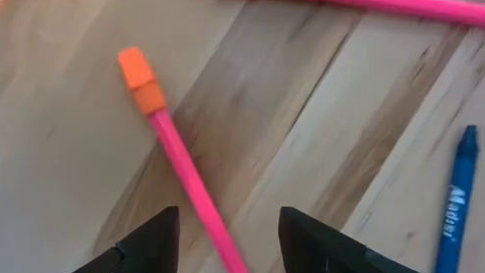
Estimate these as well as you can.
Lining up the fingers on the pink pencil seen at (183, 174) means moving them 19 mm left and 10 mm up.
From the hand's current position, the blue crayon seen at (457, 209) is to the right.
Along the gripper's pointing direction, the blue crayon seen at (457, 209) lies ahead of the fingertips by 27 mm.
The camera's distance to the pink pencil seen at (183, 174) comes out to 123 mm.
